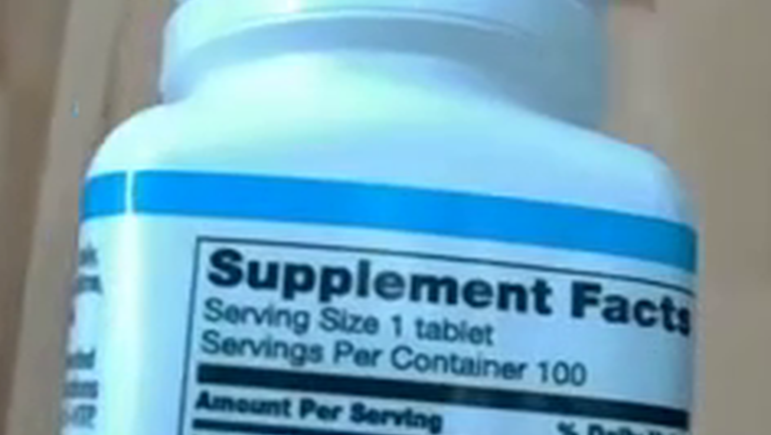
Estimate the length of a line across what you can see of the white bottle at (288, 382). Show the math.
True size ≈ 4.2 cm
Edge pixels: (69, 376), (686, 393)
Apparent size = √((686 − 69)² + (393 − 376)²) = 617 px
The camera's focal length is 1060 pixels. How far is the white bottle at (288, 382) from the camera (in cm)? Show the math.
Distance from the camera = focal length × true size / apparent size = 1060 × 4.2 / 617 = 7.2 cm
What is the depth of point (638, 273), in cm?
7.1
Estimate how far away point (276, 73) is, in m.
0.077
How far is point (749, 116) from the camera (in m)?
0.234
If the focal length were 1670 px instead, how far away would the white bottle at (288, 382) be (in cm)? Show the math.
Distance from the camera = focal length × true size / apparent size = 1670 × 4.2 / 617 = 11.4 cm
